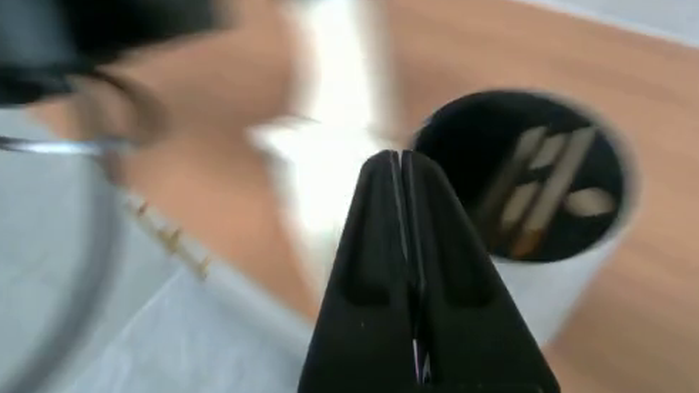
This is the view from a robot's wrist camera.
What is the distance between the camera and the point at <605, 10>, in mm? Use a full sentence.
The point at <605, 10> has a depth from the camera of 673 mm.
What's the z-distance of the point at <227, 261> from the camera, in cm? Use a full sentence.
The distance between the lens and the point at <227, 261> is 54.5 cm.
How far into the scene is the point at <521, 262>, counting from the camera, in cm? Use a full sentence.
From the viewpoint of this photo, the point at <521, 262> is 27.5 cm away.
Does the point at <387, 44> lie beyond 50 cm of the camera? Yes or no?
yes
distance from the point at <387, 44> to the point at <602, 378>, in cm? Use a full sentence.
The vector from the point at <387, 44> to the point at <602, 378> has a length of 53.3 cm.
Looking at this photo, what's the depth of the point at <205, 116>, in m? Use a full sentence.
Seen from the camera, the point at <205, 116> lies at a depth of 0.695 m.
